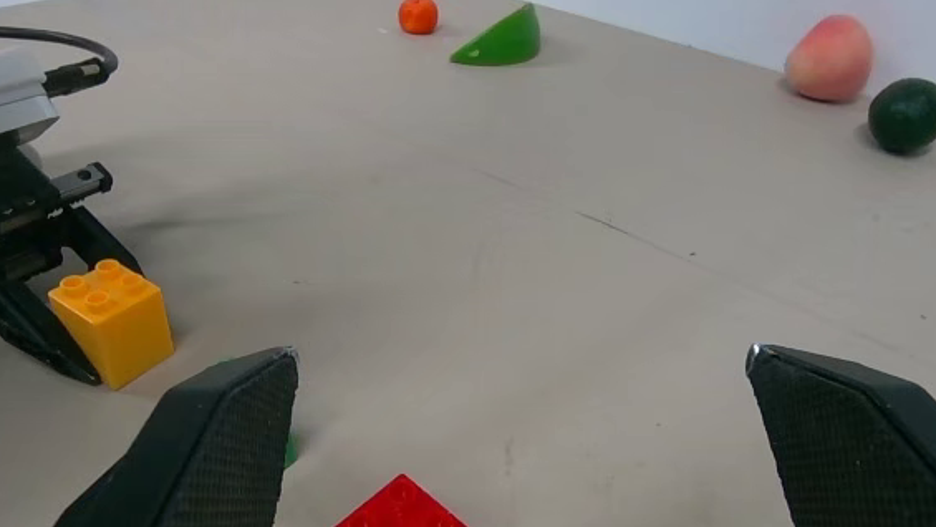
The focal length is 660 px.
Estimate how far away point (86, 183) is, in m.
0.292
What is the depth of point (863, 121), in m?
0.557
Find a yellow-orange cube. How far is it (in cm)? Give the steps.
Pixel: (110, 309)
Endpoints: (87, 274), (153, 365)
Apparent span = sqrt((153 - 87)**2 + (365 - 274)**2) = 112 px
True span ~ 4.5 cm
Distance = focal length * true span / apparent span = 660 * 4.5 / 112 = 26.5 cm
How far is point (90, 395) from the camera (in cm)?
26.4
